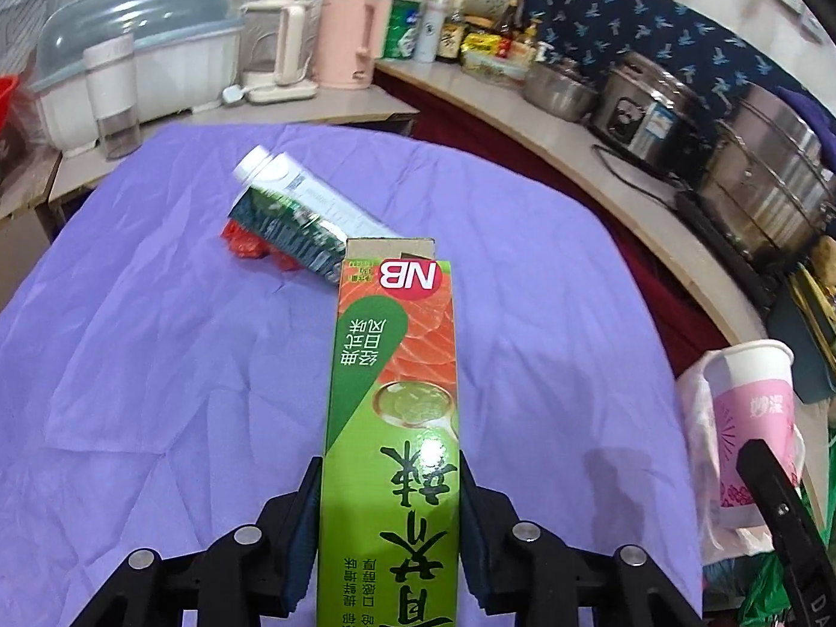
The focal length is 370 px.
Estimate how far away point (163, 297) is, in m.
0.24
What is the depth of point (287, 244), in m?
0.23
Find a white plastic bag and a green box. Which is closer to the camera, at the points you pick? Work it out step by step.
White plastic bag: pixel (692, 391), depth ≈ 28.3 cm
Green box: pixel (391, 477), depth ≈ 9.8 cm
Compare the depths: 9.8 < 28.3
Closer: green box
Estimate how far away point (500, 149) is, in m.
0.56
